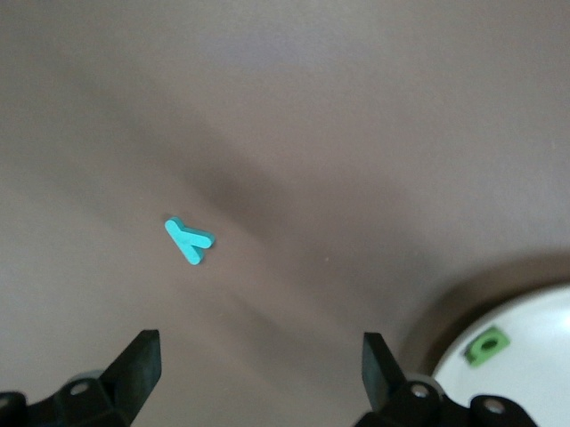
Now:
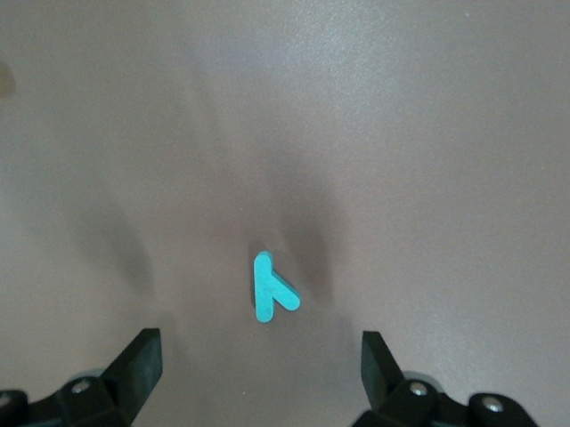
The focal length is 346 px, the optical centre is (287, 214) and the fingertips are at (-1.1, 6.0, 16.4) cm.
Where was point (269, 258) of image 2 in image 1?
[174, 221]
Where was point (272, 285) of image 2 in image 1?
[187, 237]
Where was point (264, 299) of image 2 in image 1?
[187, 248]
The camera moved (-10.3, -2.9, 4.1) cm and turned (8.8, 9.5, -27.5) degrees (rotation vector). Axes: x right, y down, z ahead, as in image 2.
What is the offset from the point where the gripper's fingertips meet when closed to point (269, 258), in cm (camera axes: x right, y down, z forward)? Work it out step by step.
Same point in image 1: (174, 221)
Lens distortion: small
Corrected for the turn = (174, 221) rotated by (-8.8, -9.5, 27.5) degrees = (105, 204)
Parallax in x = 105 - 269 = -164 px
Pixels from centre = 105 - 287 = -182 px
Depth = (focal length * move right - pixels from centre * move ahead) / parallax = (346 * (-10.3) - (-182) * 4.1) / (-164) = (-3563.8 - (-746.2)) / (-164) = -2817.6 / (-164) = 17.2 cm
Right of the camera = (x - centre x) * depth / focal length = (269 - 287) * 17.2 / 346 = -0.9 cm
Down from the camera = (y - centre y) * depth / focal length = (258 - 214) * 17.2 / 346 = 2.2 cm
Offset = (right, down, depth) - fingertips = (-0.9, 2.2, 17.2) - (-1.1, 6.0, 16.4) = (0.2, -3.8, 0.8) cm
Between the fingers? no
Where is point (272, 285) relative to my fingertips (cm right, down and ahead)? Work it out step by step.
Same point in image 1: (187, 237)
Lens distortion: small
Corrected for the turn = (187, 237) rotated by (-8.8, -9.5, 27.5) degrees = (109, 225)
Parallax in x = 109 - 272 = -163 px
Pixels from centre = 109 - 287 = -178 px
Depth = (focal length * move right - pixels from centre * move ahead) / parallax = (346 * (-10.3) - (-178) * 4.1) / (-163) = (-3563.8 - (-729.8)) / (-163) = -2834 / (-163) = 17.4 cm
Right of the camera = (x - centre x) * depth / focal length = (272 - 287) * 17.4 / 346 = -0.8 cm
Down from the camera = (y - centre y) * depth / focal length = (285 - 214) * 17.4 / 346 = 3.6 cm
Offset = (right, down, depth) - fingertips = (-0.8, 3.6, 17.4) - (-1.1, 6.0, 16.4) = (0.3, -2.4, 1.0) cm
Between the fingers? no
